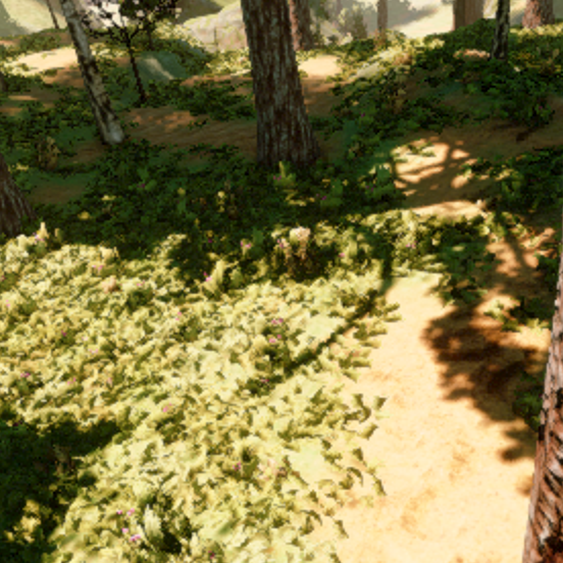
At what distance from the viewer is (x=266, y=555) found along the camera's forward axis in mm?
6408

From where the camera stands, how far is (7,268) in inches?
500

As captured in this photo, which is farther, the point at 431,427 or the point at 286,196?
the point at 286,196

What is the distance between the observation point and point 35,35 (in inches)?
1324

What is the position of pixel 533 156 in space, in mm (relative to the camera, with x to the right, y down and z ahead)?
(4309, -2072, 12083)

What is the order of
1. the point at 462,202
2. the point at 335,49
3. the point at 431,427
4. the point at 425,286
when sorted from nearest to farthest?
the point at 431,427 < the point at 425,286 < the point at 462,202 < the point at 335,49

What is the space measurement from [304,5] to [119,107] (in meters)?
9.74

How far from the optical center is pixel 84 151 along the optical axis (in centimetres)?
1828

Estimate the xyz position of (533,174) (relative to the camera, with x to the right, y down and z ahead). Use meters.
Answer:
(4.05, -1.65, 11.30)

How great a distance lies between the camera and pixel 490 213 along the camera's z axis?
448 inches

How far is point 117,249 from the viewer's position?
503 inches

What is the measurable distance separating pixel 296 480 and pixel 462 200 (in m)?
6.63

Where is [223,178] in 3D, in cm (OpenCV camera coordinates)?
(-135, -220, 1486)

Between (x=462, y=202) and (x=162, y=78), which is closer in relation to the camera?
(x=462, y=202)

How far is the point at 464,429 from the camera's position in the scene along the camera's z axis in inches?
292

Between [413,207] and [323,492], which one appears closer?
[323,492]

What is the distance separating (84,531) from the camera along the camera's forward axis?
6897 millimetres

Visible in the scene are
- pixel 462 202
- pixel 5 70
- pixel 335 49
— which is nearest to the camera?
pixel 462 202

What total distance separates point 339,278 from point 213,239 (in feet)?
9.64

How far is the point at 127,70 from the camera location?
79.7ft

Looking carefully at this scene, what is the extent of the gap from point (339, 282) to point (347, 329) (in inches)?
49.6

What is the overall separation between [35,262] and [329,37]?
29.1 m

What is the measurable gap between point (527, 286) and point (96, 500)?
6.50 metres
